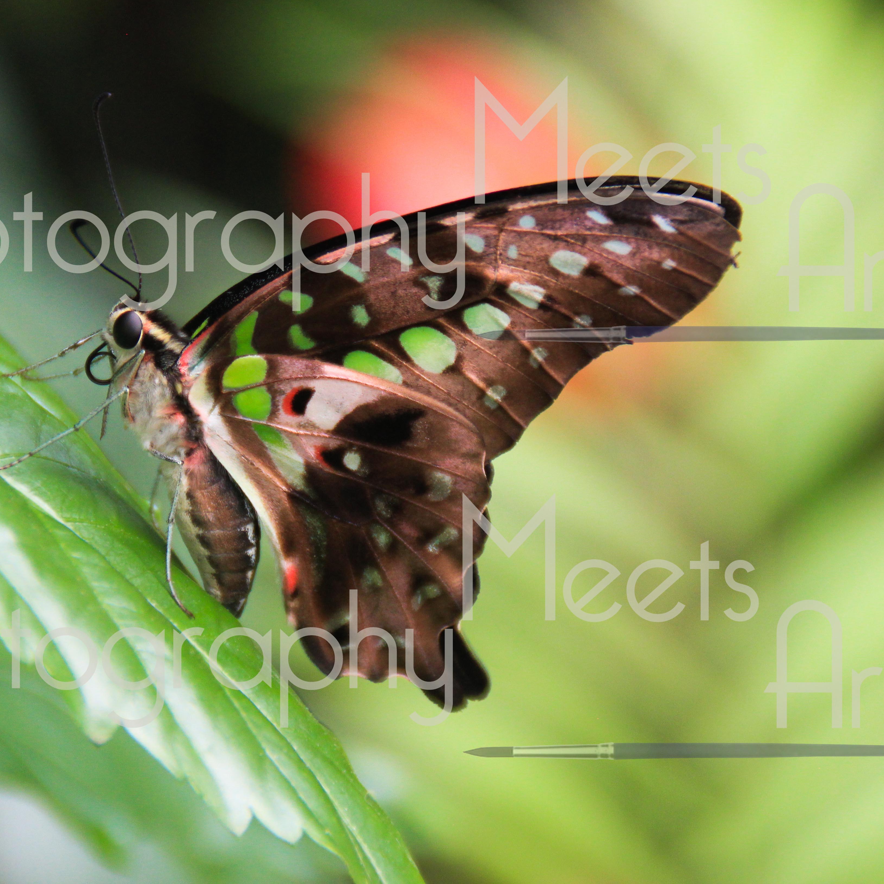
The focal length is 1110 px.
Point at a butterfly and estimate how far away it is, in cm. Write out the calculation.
Pixel: (397, 402)
Opposite edges: (169, 567), (694, 185)
Size in pixels = sqrt((694 - 169)^2 + (567 - 185)^2) = 649 px
True size: about 7.0 cm
Depth = focal length * true size / size in pixels = 1110 * 7.0 / 649 = 12.0 cm
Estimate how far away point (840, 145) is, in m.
0.172
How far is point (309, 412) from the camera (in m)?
0.120
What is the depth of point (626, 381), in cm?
17.1
